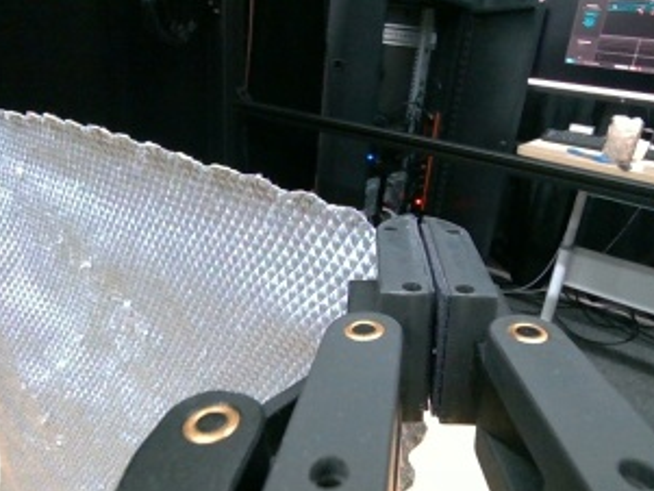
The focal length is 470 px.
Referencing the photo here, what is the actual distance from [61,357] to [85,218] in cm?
6.3

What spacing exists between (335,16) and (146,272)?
4.740ft

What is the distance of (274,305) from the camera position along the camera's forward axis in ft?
0.52

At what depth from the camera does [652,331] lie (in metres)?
1.70

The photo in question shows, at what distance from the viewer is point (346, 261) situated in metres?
0.13

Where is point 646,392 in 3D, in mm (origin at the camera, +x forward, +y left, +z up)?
(1394, -1014, -468)

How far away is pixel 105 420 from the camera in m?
0.21

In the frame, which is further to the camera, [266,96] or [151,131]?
[266,96]

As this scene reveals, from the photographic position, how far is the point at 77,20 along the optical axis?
45.55 inches

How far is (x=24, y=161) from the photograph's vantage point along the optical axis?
0.20 meters

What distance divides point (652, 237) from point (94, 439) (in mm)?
1887

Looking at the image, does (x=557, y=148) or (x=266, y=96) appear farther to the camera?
(x=266, y=96)

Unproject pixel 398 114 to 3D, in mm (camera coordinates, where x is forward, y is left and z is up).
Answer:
(2031, -315, 573)

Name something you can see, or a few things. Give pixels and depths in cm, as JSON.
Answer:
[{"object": "cloth", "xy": [140, 316], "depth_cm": 19.4}]

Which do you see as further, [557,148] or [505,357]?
[557,148]

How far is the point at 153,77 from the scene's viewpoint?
1.33m

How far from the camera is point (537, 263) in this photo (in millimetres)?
1891

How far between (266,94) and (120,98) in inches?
17.24
